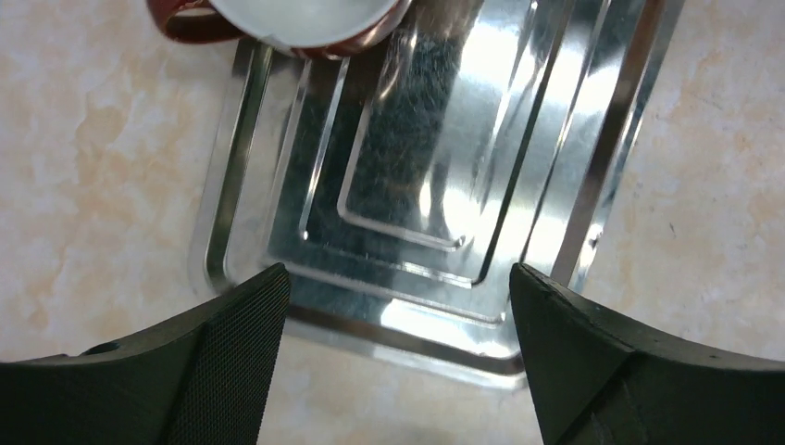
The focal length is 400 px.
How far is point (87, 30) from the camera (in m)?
0.256
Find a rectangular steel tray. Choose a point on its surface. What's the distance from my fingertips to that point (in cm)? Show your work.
Where the fingertips would meet: at (399, 274), depth ≈ 14.9 cm
Rectangular steel tray: at (417, 161), depth ≈ 26.8 cm
Ahead = object depth - fingertip depth = 26.8 - 14.9 = 11.9 cm
Right of the fingertips ≈ 1.3 cm
Down from the fingertips ≈ -6.0 cm
Distance = sqrt(ahead^2 + right^2 + down^2) = sqrt(11.9^2 + 1.3^2 + (-6.0)^2) = 13.4 cm
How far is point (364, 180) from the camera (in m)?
0.269
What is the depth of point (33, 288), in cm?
27.7
